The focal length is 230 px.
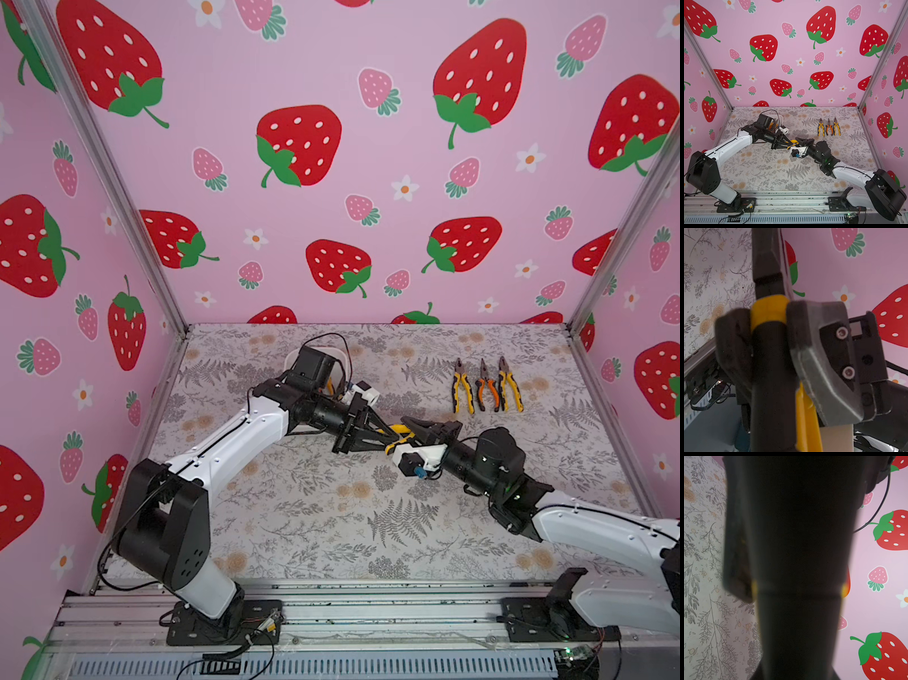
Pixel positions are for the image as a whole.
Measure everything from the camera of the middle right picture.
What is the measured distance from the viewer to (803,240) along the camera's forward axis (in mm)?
601

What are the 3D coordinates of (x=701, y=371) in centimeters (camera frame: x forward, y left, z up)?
(40.0, 16.6, -5.4)

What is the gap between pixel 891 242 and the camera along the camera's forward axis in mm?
547

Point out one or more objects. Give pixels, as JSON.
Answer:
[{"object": "held pliers", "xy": [772, 383]}]

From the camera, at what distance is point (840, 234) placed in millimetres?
572

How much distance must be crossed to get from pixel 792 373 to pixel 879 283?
1.831ft

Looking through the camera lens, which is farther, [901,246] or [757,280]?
[901,246]

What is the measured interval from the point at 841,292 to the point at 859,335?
47.0 centimetres

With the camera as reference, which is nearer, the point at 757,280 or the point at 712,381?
the point at 757,280

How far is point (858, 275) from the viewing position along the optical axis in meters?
0.592

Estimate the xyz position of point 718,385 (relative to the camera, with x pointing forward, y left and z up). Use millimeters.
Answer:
(474, 163, -92)

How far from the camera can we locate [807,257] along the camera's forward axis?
0.613 metres

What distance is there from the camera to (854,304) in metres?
0.620

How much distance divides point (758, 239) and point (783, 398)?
2.76 inches

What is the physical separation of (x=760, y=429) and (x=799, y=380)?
0.023 meters

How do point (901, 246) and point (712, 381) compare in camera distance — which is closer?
point (712, 381)

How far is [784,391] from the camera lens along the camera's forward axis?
7.8 centimetres

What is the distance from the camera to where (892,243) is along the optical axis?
1.792 ft
